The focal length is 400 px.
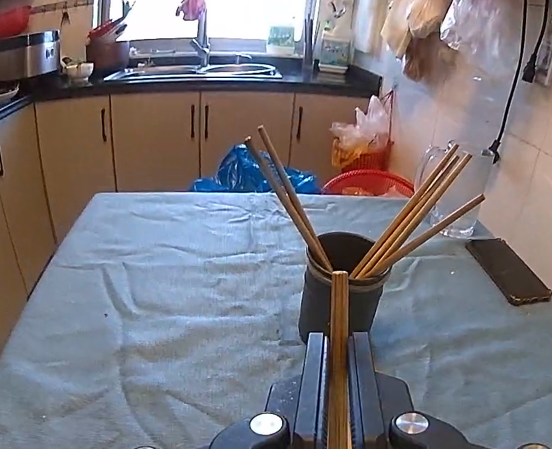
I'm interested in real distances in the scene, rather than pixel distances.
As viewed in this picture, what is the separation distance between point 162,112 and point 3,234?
77.4cm

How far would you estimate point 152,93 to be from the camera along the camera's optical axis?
145.4cm

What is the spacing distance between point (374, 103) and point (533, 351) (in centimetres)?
110.7

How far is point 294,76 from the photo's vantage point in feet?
5.41

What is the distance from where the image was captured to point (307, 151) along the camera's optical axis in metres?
1.63

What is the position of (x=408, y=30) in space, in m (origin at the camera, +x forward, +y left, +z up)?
(1.031, -0.371, 0.577)

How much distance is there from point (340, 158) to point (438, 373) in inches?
44.44

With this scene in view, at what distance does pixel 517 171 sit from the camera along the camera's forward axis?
2.403 ft

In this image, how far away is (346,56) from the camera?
1.83 metres

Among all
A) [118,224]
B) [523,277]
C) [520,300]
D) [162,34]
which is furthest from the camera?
[162,34]

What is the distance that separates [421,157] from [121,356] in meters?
1.08

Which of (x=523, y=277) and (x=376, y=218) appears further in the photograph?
(x=376, y=218)

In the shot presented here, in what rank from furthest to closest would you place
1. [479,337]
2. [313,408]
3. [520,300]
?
[520,300] → [479,337] → [313,408]

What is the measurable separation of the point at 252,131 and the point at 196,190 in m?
0.69

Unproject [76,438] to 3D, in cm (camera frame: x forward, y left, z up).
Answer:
(27.3, 17.7, -17.5)

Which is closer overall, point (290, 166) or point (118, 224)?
point (118, 224)

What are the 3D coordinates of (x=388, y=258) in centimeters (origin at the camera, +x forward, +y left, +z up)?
(36.0, -10.4, -3.1)

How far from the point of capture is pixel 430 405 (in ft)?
1.07

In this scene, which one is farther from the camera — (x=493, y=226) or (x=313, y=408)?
(x=493, y=226)

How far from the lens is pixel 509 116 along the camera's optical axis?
0.74 m

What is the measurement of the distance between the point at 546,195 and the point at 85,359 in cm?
79.5

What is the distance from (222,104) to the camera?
59.41 inches

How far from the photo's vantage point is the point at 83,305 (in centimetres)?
42.5
